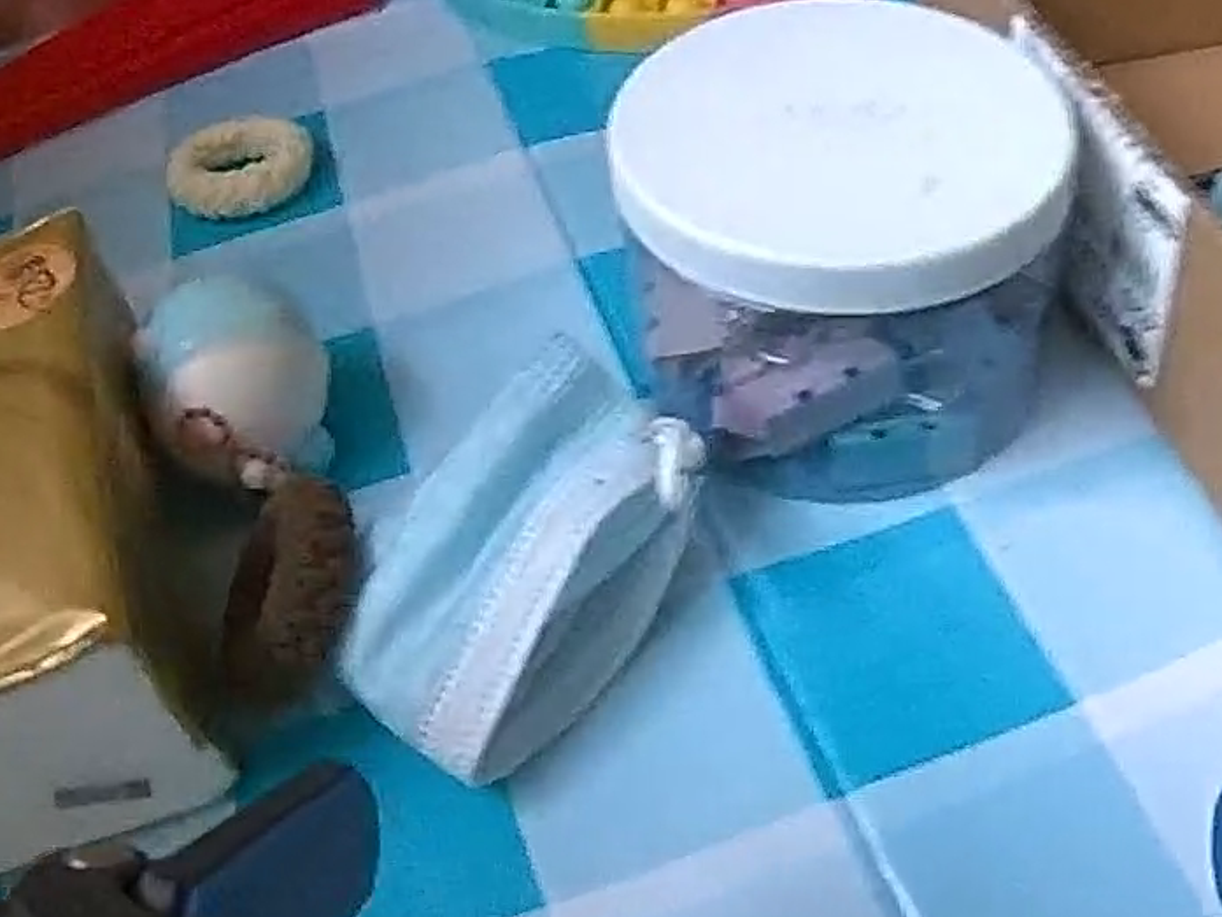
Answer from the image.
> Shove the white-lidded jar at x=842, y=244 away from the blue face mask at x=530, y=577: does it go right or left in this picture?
right
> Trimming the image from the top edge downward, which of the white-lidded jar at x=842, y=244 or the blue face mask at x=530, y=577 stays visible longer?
the blue face mask
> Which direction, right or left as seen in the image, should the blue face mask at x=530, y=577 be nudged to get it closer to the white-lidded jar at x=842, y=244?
right
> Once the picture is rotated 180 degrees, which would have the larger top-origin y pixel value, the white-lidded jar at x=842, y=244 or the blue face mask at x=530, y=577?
the white-lidded jar
